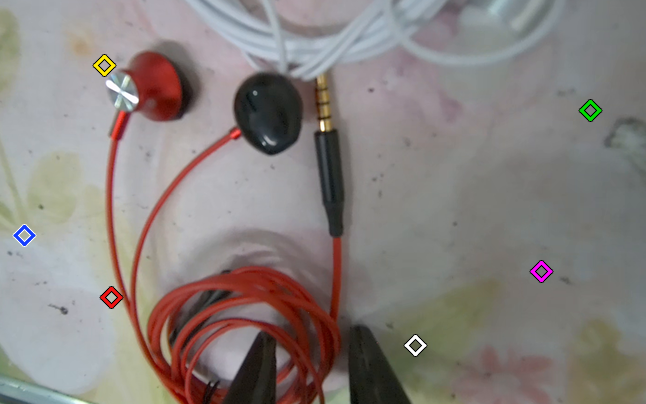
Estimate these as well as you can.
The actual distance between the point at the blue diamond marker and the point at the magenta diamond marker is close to 6.3 in.
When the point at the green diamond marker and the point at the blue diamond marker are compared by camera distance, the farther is the point at the blue diamond marker.
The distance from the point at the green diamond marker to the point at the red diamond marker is 5.8 in.
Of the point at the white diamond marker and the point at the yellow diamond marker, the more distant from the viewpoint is the point at the white diamond marker.
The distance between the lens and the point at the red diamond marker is 4.3 in.
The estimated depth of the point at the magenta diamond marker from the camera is 3.3 in.
